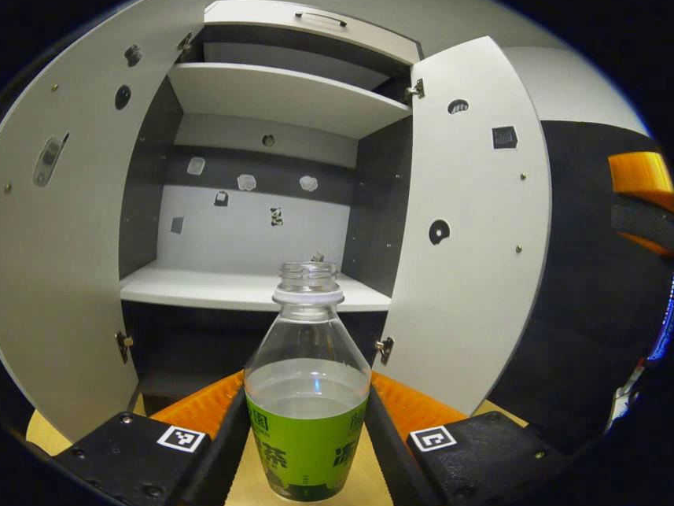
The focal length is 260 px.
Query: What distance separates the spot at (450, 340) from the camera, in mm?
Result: 294
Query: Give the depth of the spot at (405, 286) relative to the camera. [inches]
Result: 15.8
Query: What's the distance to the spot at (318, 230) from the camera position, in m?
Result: 0.649
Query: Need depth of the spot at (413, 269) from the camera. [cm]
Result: 38.9
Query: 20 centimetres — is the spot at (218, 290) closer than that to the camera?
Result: Nope.
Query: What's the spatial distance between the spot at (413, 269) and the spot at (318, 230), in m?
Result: 0.325
